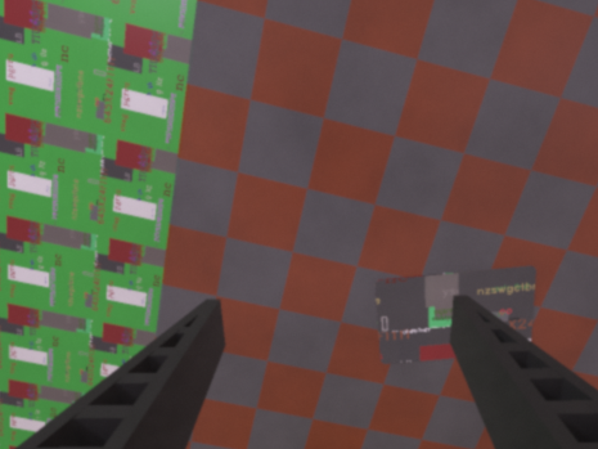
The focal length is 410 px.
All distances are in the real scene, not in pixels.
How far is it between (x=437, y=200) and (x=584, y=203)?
0.07 m

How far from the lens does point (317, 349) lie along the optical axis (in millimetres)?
234

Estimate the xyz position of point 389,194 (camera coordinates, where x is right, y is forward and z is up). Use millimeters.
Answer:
(46, 203, 15)

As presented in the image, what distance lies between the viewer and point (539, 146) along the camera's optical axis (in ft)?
0.62

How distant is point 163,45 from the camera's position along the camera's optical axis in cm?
81.7

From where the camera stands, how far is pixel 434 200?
202mm

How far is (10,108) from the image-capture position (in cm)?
87.7

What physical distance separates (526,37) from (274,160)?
0.13 m

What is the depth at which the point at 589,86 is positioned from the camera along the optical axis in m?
0.18

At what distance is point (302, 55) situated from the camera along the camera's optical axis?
0.610ft

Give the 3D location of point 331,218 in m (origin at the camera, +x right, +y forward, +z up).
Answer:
(0.017, 0.209, 0.003)

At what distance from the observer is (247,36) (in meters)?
0.18
